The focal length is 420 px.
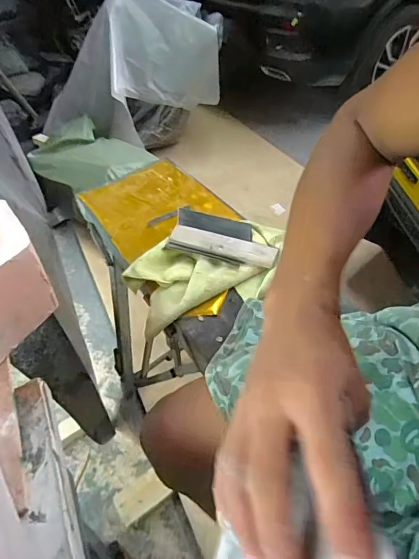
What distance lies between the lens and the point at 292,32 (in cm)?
201.3

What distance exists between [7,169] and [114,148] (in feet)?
2.12

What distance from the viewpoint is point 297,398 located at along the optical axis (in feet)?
0.75

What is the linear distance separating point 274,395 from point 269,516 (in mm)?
56

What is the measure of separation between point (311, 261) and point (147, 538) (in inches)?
40.02

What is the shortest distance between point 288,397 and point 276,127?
2.50 meters

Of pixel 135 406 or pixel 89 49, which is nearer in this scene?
pixel 135 406

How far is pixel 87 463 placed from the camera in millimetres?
1214

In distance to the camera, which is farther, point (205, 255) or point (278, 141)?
point (278, 141)

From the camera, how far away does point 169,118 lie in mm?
2143

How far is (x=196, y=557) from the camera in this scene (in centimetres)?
104.2

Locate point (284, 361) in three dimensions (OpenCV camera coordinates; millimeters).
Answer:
(45, 48, 251)

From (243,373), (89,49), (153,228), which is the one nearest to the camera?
(243,373)

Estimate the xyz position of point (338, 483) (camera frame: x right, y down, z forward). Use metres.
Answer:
(0.060, 0.093, 0.200)

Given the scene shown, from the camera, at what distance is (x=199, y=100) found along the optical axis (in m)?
2.17

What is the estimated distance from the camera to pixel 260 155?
215.8 centimetres

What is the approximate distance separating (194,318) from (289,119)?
211.6 centimetres

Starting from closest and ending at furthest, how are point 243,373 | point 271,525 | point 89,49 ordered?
point 271,525, point 243,373, point 89,49

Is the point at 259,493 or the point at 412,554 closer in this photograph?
the point at 259,493

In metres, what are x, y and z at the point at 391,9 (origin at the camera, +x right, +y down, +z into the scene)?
(0.938, -1.394, 1.990)

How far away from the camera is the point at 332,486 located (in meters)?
0.20

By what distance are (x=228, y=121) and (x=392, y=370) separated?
2155 mm

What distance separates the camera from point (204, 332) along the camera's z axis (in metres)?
0.64
